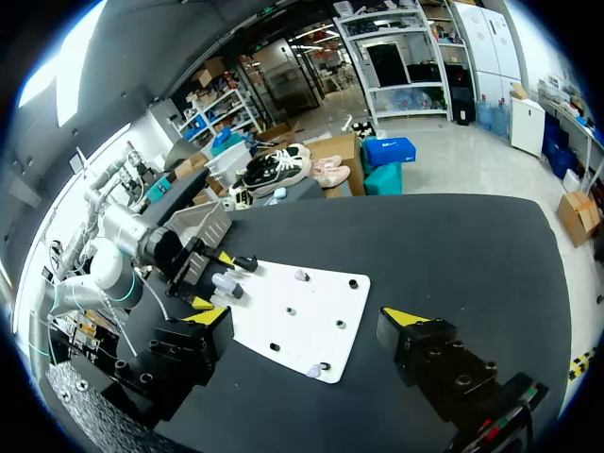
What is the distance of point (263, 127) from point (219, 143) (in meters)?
1.241

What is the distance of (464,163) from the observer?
1.324 meters

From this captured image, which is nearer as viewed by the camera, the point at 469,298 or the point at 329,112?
the point at 469,298

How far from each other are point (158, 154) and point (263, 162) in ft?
14.852

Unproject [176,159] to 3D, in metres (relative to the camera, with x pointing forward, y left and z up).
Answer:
(3.180, 2.599, 1.551)

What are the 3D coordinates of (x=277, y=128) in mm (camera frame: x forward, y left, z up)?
(2533, 404, 1548)

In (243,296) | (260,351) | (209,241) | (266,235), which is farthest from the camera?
(209,241)

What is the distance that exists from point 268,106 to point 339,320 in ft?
12.401

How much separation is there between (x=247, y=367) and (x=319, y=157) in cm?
114.3

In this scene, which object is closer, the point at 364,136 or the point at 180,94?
the point at 364,136

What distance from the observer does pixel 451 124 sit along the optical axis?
183.5cm

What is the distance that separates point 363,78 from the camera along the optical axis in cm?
205.7

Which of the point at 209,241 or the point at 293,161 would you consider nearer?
the point at 209,241

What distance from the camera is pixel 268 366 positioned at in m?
0.245

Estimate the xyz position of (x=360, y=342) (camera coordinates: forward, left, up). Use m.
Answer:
(0.224, -0.069, -0.135)

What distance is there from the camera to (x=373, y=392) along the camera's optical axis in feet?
0.569

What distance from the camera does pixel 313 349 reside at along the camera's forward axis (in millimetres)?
234

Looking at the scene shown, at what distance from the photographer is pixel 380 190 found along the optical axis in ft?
3.650

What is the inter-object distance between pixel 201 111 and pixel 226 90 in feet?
2.852

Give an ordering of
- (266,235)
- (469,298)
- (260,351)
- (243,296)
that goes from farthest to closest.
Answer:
(266,235) > (243,296) > (260,351) > (469,298)

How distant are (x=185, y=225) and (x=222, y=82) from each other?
11.063 feet

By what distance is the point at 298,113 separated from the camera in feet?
14.387

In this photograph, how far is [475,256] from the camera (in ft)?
0.719
